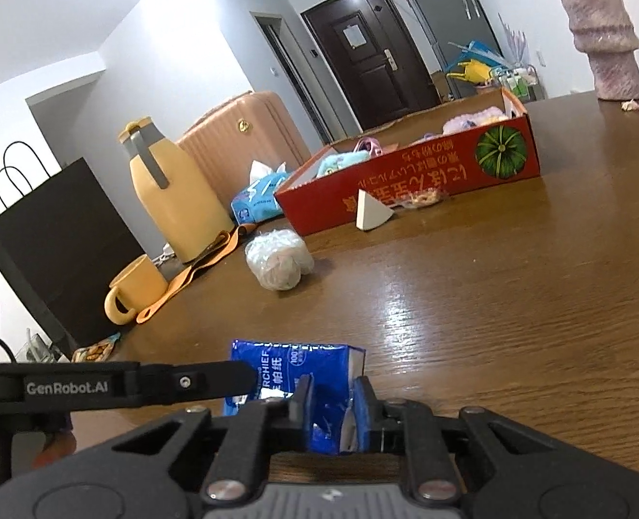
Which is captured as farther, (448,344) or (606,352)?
(448,344)

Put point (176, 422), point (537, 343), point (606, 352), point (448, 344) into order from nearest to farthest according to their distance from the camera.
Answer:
point (176, 422)
point (606, 352)
point (537, 343)
point (448, 344)

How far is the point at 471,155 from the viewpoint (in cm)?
34.7

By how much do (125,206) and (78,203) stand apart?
3742 millimetres

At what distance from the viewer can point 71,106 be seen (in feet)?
10.599

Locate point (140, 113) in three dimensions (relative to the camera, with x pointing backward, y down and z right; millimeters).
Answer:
(-3090, -1507, -1787)

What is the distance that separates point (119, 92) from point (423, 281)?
153.73 inches

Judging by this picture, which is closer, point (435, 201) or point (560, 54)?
point (435, 201)

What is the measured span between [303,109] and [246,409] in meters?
3.795

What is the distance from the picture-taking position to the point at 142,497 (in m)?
0.046

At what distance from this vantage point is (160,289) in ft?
2.005

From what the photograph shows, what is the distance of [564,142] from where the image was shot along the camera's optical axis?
372 mm

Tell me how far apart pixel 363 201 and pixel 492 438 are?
1.135 ft

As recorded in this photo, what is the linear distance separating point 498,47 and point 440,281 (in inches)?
120.29

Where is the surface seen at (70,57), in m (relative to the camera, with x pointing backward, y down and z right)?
(-2.537, -2.111, -2.490)

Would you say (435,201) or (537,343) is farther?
(435,201)

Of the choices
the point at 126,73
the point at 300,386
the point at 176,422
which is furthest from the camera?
the point at 126,73

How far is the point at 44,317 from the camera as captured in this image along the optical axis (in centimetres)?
51.1

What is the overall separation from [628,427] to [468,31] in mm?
3184

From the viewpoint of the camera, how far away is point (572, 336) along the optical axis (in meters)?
0.162

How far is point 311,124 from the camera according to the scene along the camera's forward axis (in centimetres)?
359.8

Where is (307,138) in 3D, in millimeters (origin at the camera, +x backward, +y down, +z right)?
(-3432, -1200, -121)

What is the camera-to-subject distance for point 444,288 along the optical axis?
256 mm
